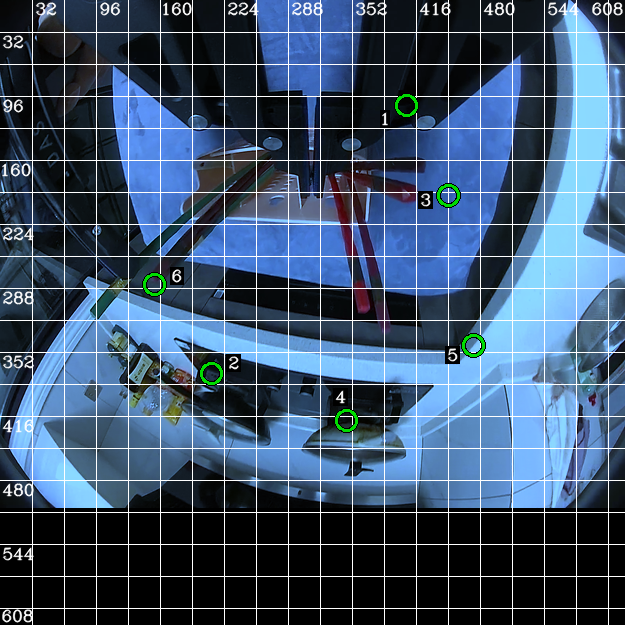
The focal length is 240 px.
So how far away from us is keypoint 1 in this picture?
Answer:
about 65mm
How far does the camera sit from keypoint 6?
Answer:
about 693mm
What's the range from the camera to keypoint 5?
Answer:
about 393mm
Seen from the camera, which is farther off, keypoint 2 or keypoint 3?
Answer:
keypoint 2
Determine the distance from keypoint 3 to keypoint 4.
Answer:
about 705mm
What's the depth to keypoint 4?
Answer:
about 630mm
